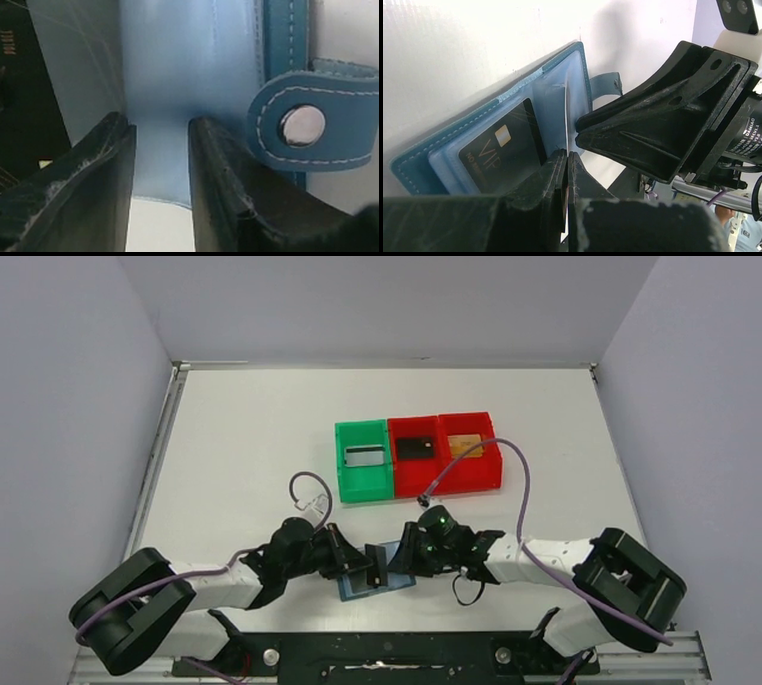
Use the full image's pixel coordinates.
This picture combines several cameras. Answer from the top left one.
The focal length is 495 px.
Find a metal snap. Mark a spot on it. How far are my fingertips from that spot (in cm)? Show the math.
Where the fingertips would meet: pixel (161, 123), depth: about 14.9 cm
Metal snap: pixel (318, 122), depth: about 12.0 cm
Ahead = object depth - fingertip depth = 12.0 - 14.9 = -2.9 cm
Right of the fingertips: about 3.9 cm
Down from the fingertips: about -0.4 cm
Distance = sqrt(ahead^2 + right^2 + down^2) = sqrt((-2.9)^2 + 3.9^2 + (-0.4)^2) = 4.9 cm
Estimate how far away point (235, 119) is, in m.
0.142
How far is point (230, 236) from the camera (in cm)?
6.4
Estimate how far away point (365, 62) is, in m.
0.119
